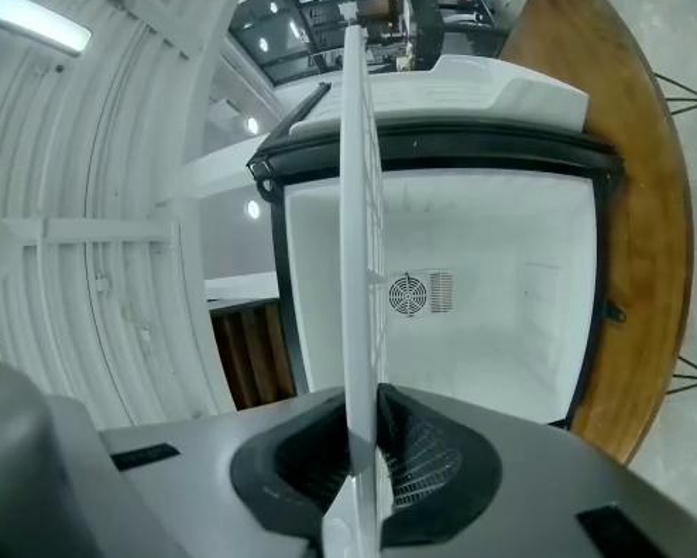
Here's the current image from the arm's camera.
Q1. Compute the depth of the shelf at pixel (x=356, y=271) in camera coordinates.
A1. About 8.0 cm.

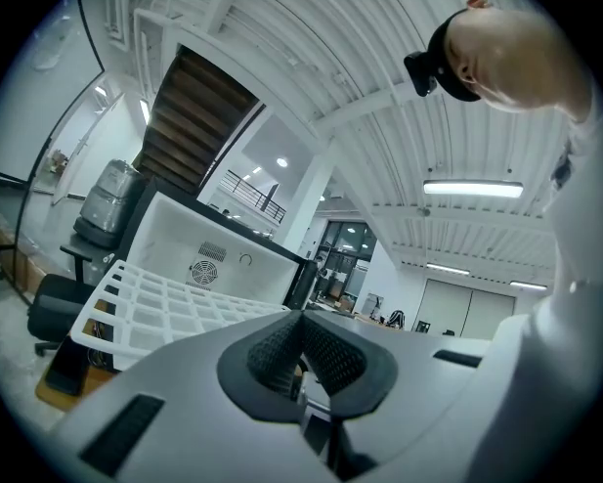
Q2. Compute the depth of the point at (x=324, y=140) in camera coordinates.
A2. About 159.5 cm.

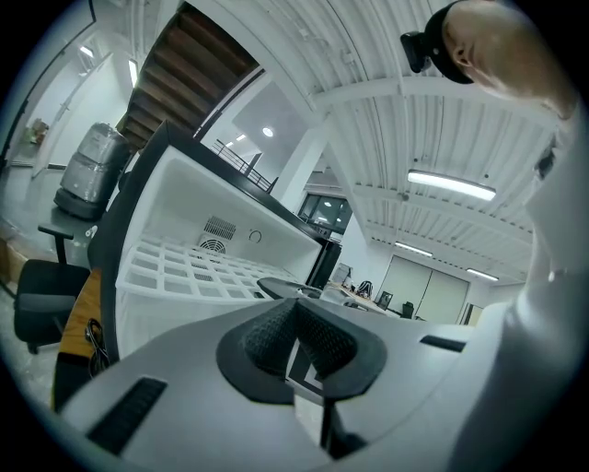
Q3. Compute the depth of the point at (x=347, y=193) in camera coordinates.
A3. About 271.7 cm.

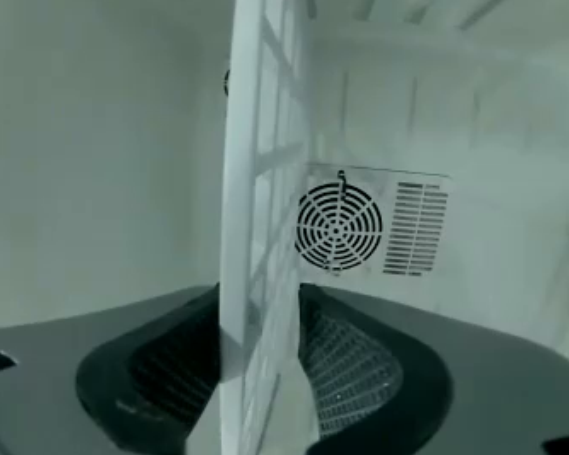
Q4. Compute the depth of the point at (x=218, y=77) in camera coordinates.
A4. About 19.6 cm.

